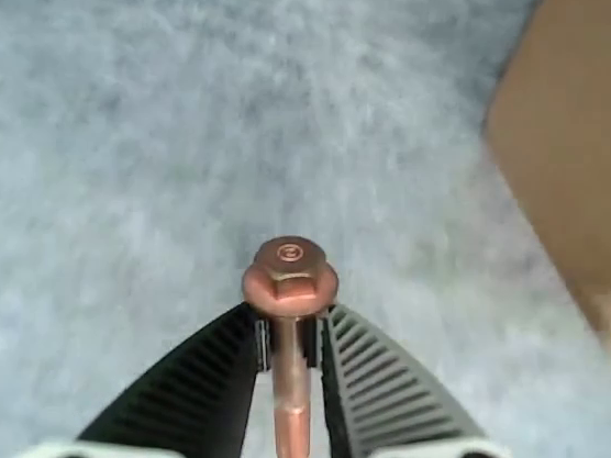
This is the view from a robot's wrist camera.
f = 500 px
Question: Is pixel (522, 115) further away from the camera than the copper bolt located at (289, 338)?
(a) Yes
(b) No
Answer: (b)

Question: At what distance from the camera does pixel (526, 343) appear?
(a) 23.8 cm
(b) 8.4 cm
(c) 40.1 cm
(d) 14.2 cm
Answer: (d)

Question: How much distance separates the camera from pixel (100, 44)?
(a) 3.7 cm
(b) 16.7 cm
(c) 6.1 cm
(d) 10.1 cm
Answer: (d)

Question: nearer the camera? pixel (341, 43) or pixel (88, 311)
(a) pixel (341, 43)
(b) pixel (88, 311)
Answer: (a)

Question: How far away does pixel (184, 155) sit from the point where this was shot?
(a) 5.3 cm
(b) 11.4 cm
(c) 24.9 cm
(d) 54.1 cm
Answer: (b)

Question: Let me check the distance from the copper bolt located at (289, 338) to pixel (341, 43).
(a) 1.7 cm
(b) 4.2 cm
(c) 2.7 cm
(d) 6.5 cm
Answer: (d)

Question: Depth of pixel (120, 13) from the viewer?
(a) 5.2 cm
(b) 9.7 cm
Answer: (b)

